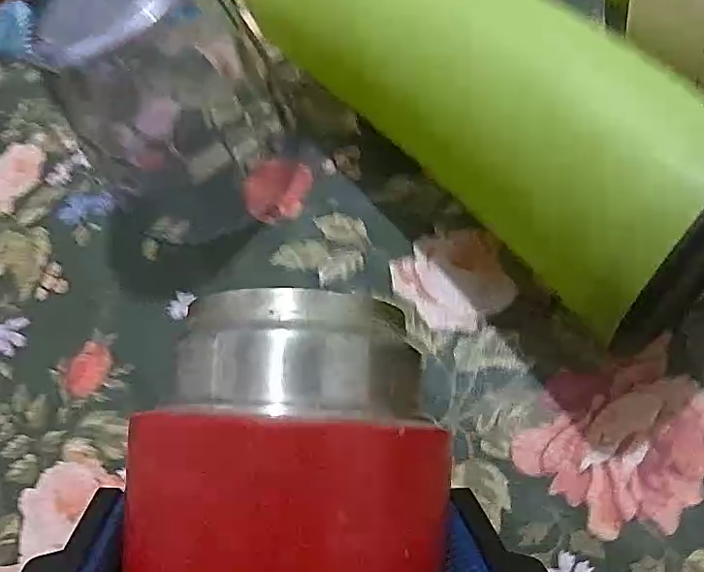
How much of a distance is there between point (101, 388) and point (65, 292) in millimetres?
46

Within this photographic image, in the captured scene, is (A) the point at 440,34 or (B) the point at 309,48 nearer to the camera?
(A) the point at 440,34

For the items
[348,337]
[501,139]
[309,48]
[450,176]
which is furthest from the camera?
[309,48]

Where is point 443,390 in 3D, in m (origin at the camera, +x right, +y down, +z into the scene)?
(0.025, 0.028, 0.159)

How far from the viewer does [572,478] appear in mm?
141

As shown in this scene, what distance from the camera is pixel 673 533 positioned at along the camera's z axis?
12.8 centimetres

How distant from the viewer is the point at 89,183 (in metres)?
0.229

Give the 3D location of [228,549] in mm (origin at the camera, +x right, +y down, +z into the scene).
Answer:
(-17, 38, 79)

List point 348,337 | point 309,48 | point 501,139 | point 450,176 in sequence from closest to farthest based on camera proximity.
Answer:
point 348,337 < point 501,139 < point 450,176 < point 309,48

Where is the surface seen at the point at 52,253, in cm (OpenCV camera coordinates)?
(-11.7, -1.5, 21.6)

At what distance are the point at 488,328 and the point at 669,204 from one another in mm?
70

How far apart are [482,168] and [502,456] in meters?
0.072

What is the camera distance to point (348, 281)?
0.181 metres

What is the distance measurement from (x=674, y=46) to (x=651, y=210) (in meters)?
0.082

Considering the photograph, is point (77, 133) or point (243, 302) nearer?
point (243, 302)

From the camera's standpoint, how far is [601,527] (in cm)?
13.3

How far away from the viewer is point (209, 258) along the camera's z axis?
196mm

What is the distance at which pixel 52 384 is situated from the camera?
0.186 meters

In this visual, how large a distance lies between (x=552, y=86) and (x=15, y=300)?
20.2 cm

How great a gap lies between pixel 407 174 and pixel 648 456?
0.113 meters

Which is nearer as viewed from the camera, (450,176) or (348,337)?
(348,337)

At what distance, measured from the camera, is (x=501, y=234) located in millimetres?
150

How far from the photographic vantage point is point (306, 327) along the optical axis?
96mm
